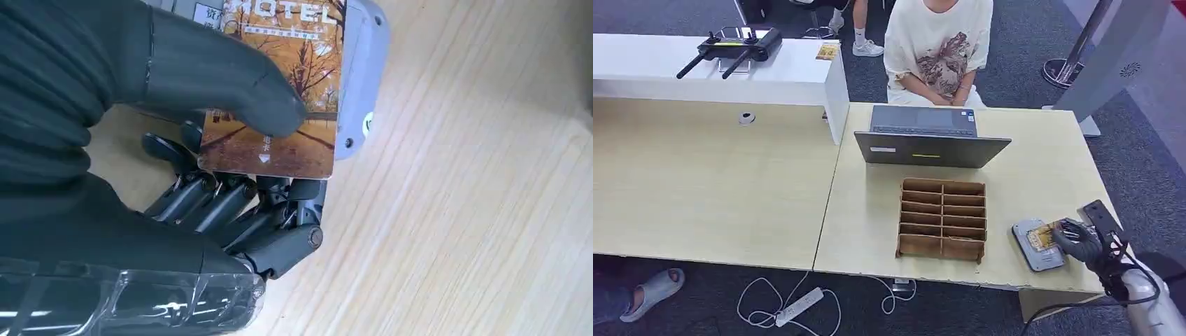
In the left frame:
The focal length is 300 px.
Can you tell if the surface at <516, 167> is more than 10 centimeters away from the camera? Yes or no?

yes

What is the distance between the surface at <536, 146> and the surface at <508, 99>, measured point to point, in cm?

4.9 centimeters

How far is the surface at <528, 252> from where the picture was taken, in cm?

Its depth is about 24.5 centimeters.

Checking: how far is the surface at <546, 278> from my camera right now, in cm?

About 25.5 centimeters from the camera.

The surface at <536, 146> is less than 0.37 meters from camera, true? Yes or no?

yes

